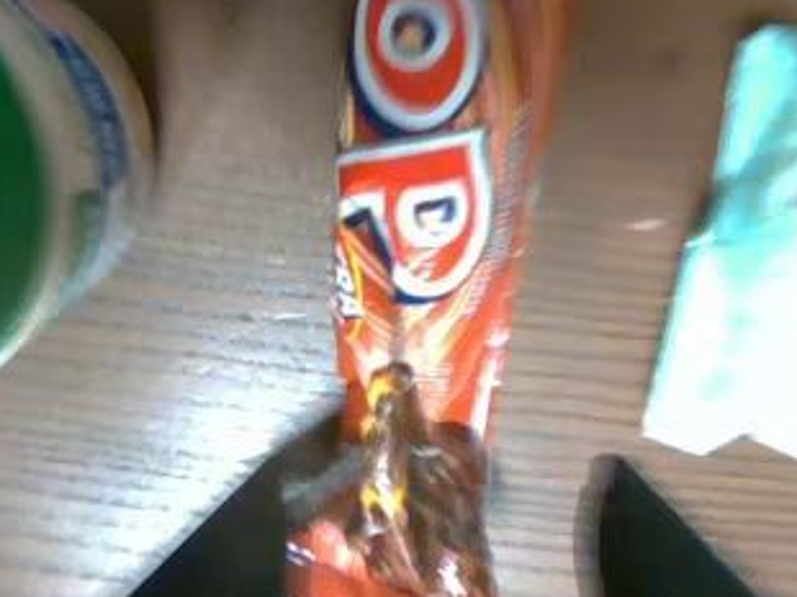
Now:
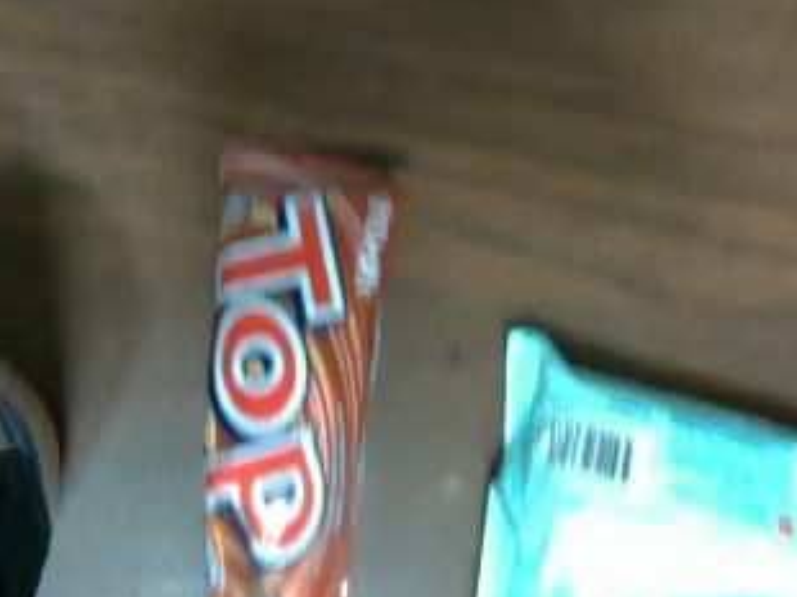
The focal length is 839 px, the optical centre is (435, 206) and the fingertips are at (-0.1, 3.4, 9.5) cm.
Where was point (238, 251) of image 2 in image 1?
out of view
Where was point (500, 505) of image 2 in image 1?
[710, 253]
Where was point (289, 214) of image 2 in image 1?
out of view
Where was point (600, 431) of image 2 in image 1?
out of view
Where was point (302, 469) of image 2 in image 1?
[465, 181]
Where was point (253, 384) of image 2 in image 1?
[406, 59]
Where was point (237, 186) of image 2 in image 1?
out of view
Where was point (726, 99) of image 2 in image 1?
out of view
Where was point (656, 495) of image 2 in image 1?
out of view
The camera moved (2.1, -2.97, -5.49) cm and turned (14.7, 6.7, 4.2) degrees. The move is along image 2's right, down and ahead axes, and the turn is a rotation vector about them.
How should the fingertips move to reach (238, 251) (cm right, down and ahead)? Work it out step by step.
Match in image 1: out of view, so can't triangulate
Estimated depth ≈ 20.6 cm
Right of the camera = (x − centre x) × depth / focal length = (238 − 435) × 20.6 / 839 = -4.8 cm
Down from the camera = (y − centre y) × depth / focal length = (251 − 206) × 20.6 / 839 = 1.1 cm
From the fingertips = (right, down, depth) − fingertips = (-4.8, 1.1, 20.6) − (-0.1, 3.4, 9.5) = (-4.7, -2.3, 11.1) cm
Is that point where the fingertips would close? no
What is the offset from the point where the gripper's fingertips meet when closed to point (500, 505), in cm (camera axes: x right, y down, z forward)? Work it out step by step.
Match in image 1: (710, 253)
Lens distortion: small
Corrected for the turn = (710, 253) rotated by (-14.7, -6.7, -4.2) degrees = (625, 454)
Shift in x = 625 − 500 = 125 px
Pixels from centre = 625 − 435 = 190 px
Depth = (focal length × move right − pixels from centre × move ahead) / shift = (839 × 2.1 − 190 × (-5.49)) / 125 = (1761.9 − (-1043.1)) / 125 = 2805 / 125 = 22.4 cm
Right of the camera = (x − centre x) × depth / focal length = (500 − 435) × 22.4 / 839 = 1.7 cm
Down from the camera = (y − centre y) × depth / focal length = (505 − 206) × 22.4 / 839 = 8.0 cm
From the fingertips = (right, down, depth) − fingertips = (1.7, 8.0, 22.4) − (-0.1, 3.4, 9.5) = (1.8, 4.6, 12.9) cm
Is that point where the fingertips would close? no
